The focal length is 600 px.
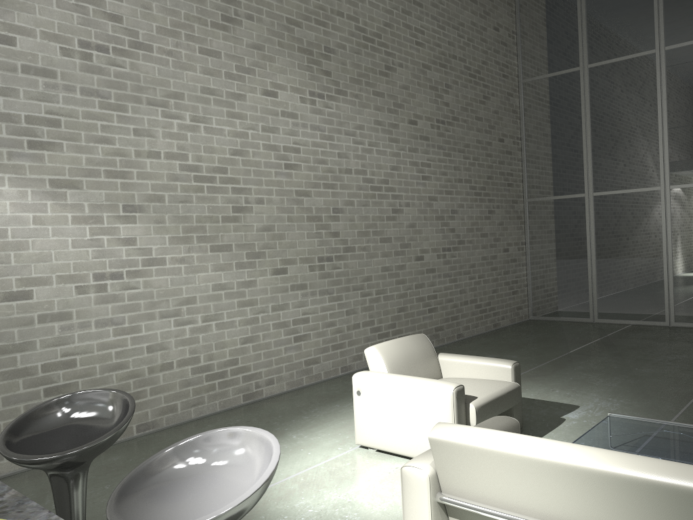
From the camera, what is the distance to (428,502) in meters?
2.40

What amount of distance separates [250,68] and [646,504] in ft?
16.4

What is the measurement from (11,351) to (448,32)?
6.85 metres

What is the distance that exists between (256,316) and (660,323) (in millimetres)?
6277

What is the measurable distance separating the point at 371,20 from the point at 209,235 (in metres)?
3.52

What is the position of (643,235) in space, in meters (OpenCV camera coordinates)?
(4.41, -0.36, 8.89)

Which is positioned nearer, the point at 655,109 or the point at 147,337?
the point at 147,337

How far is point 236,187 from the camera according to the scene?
5.56 metres

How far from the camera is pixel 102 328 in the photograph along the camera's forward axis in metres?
4.57

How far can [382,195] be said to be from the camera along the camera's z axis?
721 cm

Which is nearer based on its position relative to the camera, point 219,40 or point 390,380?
point 390,380

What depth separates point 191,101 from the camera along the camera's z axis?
521 cm

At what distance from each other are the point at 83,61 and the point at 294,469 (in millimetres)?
3342

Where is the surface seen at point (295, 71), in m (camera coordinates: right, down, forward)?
(-0.52, -1.93, 6.16)

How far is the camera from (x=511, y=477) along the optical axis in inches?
85.9

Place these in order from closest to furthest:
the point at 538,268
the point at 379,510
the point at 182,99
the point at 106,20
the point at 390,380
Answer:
the point at 379,510
the point at 390,380
the point at 106,20
the point at 182,99
the point at 538,268

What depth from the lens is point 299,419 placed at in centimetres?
502

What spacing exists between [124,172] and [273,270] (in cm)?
173

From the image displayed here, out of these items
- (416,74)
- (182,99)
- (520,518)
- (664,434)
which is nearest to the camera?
(520,518)

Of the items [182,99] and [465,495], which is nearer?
[465,495]

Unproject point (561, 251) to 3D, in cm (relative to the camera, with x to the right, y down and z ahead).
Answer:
(348, -14, 972)

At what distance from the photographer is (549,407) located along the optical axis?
5.00 metres

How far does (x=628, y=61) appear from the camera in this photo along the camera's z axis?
8.90 m
